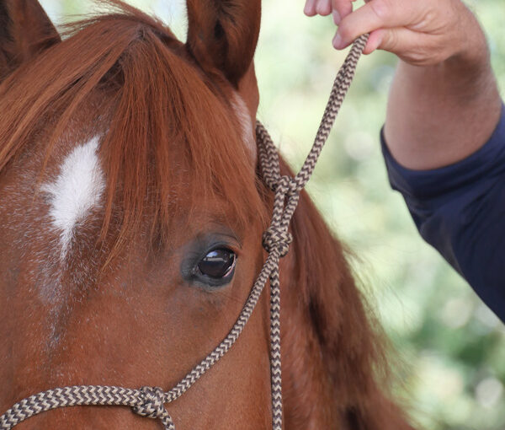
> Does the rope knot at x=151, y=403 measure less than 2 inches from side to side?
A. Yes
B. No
A.
